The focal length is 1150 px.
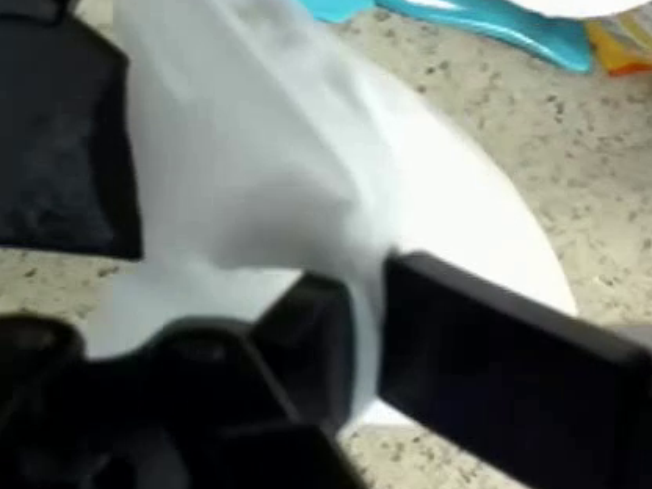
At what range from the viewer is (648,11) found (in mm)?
361

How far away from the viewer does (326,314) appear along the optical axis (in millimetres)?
144

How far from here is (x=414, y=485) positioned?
50.9cm

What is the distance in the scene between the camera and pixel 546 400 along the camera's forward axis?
14.4 cm

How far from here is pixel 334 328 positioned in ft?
0.48

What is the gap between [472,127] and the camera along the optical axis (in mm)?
429

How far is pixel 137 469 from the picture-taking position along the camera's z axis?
121 mm

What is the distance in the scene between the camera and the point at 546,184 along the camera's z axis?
1.496 ft

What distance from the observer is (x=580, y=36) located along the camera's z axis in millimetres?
411
